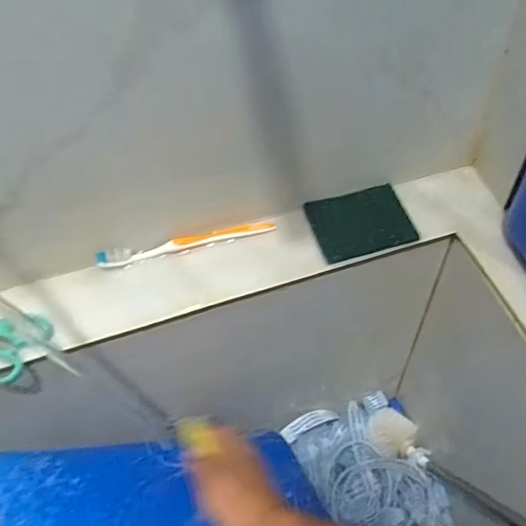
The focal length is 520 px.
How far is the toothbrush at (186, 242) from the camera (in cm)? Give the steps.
Edges: (95, 263), (276, 228)
Real span across the view ≈ 18.7 cm
Span in pixels = √((276 − 95)² + (263 − 228)²) = 184 px
Depth = focal length × real span / span in pixels = 520 × 18.7 / 184 = 52.8 cm
